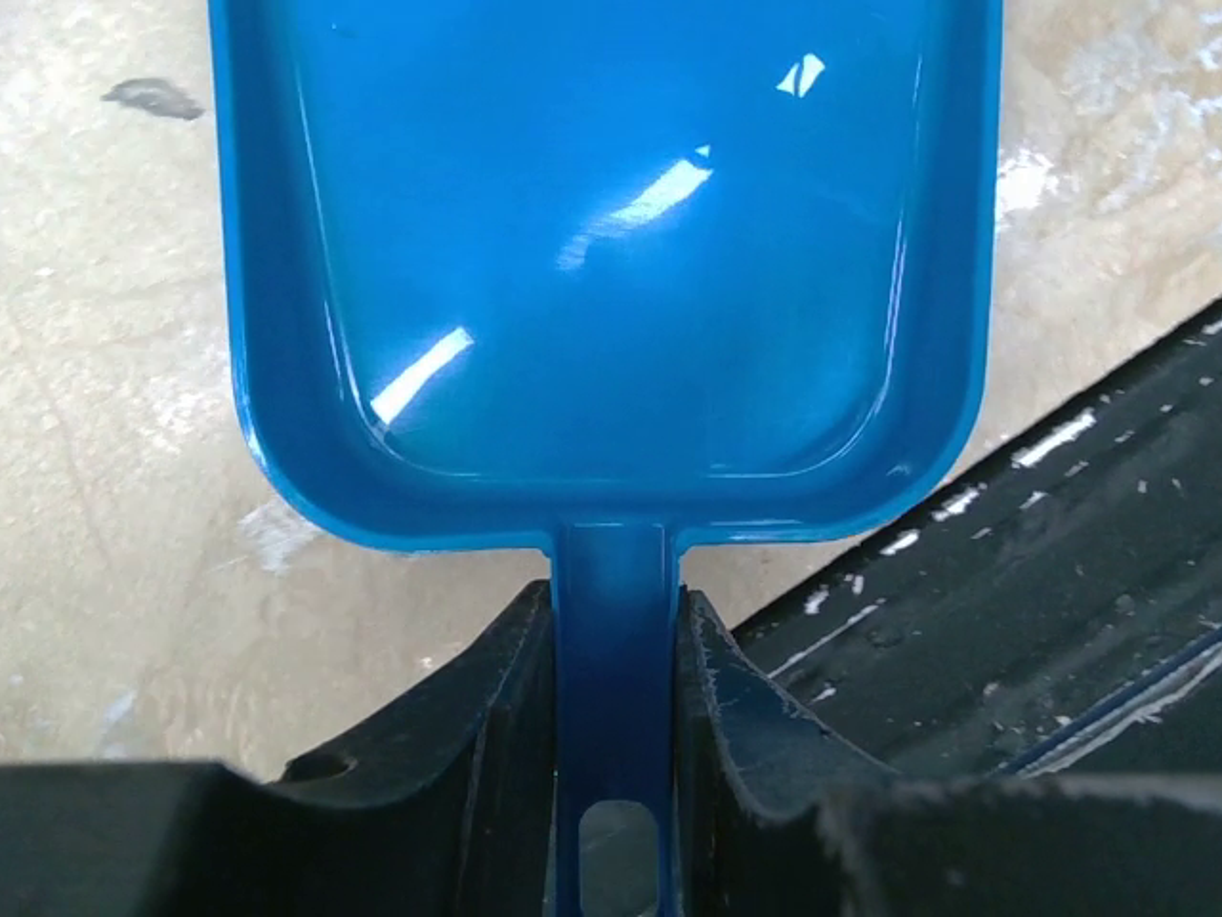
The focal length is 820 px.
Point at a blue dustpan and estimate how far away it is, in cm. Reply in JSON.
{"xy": [606, 220], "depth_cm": 14.3}
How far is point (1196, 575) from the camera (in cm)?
17.3
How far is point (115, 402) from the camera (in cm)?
14.8
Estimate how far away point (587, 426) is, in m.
0.147
